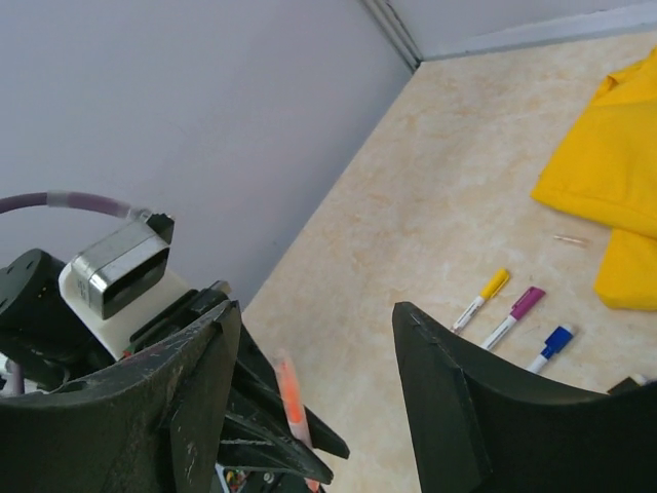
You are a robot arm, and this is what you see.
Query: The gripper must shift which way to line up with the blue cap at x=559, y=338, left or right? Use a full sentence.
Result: Relative to my fingers, the blue cap at x=559, y=338 is on my right.
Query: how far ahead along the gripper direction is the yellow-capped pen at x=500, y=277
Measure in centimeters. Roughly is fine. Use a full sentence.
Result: In the gripper's forward direction, the gap from the tips to the yellow-capped pen at x=500, y=277 measures 19 cm.
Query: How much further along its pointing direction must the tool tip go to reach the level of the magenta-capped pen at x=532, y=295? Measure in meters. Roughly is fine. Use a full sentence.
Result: Counting only the direction the gripper points, the magenta-capped pen at x=532, y=295 is ahead of the jaw tips by 0.15 m.
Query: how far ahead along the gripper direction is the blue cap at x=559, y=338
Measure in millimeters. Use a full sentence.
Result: Measured along the approach axis, the fingertips are short of the blue cap at x=559, y=338 by 97 mm.
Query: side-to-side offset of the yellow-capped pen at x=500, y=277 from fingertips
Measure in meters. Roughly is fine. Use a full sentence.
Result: To be in line with the yellow-capped pen at x=500, y=277, the fingertips should slide 0.20 m to the right.
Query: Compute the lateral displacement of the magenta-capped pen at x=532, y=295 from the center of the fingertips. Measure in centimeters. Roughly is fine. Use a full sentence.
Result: The off-center distance of the magenta-capped pen at x=532, y=295 from the gripper centerline is 22 cm to the right.
